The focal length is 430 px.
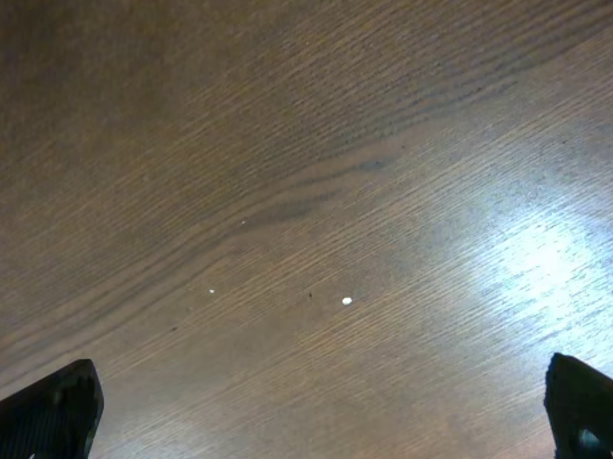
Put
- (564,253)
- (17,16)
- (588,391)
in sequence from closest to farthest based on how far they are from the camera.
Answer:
(588,391) < (17,16) < (564,253)

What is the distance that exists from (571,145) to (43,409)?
26.0cm

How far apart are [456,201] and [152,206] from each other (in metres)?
0.168

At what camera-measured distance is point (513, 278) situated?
25.7 centimetres

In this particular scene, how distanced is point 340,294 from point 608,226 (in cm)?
16.1

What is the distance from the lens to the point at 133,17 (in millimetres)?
209

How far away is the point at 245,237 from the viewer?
244 mm

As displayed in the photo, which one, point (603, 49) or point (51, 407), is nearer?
point (51, 407)

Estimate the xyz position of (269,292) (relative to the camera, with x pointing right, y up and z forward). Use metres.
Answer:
(-0.021, -0.037, 0.254)

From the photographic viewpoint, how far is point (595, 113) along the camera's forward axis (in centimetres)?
23.0

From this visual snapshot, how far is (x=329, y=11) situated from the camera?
0.693 feet

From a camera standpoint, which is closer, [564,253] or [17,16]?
[17,16]

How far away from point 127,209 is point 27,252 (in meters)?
0.064

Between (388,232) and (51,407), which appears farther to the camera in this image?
(388,232)

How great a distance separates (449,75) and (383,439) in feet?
0.760

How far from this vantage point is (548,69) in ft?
0.730

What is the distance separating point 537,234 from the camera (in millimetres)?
249

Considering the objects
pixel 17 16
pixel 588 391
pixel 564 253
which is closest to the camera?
pixel 588 391

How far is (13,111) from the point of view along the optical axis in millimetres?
220

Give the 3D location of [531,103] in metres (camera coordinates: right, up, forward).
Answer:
(0.119, 0.067, 0.227)

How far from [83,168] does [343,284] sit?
15.7cm

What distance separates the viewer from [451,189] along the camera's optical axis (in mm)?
239

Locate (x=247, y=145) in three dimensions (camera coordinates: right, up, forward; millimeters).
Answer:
(-31, 45, 229)
